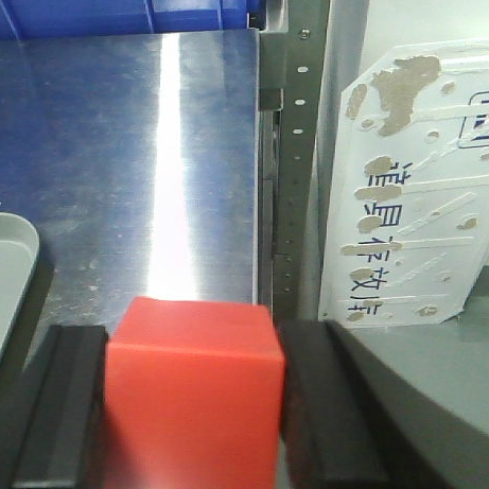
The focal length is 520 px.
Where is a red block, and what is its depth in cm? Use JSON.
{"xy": [198, 345], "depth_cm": 9.9}
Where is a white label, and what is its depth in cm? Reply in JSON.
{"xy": [426, 192], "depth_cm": 87.6}
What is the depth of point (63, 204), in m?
0.364
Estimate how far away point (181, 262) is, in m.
0.323
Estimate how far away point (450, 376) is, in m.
1.059
